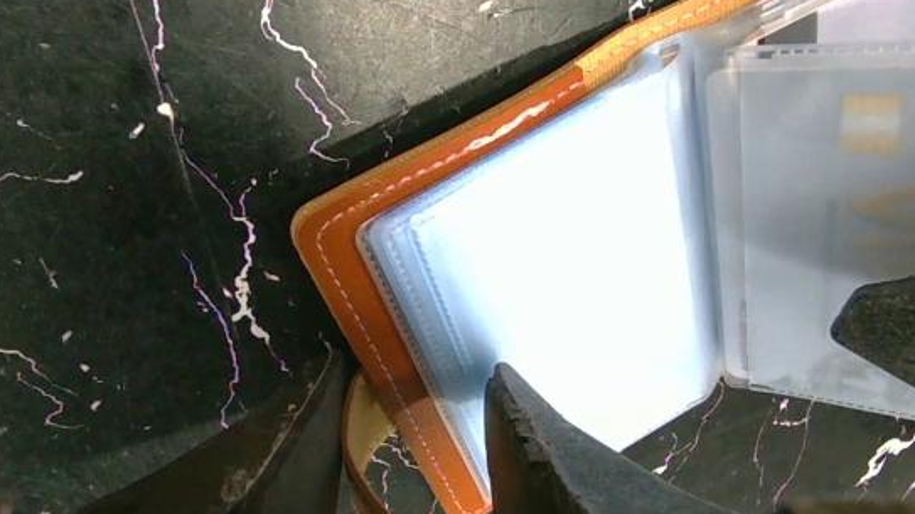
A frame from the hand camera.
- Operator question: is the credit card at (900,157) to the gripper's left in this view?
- Nope.
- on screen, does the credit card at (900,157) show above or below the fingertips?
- Above.
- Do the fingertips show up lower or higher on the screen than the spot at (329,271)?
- Lower.
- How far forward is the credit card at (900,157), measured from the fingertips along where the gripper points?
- 14 mm.
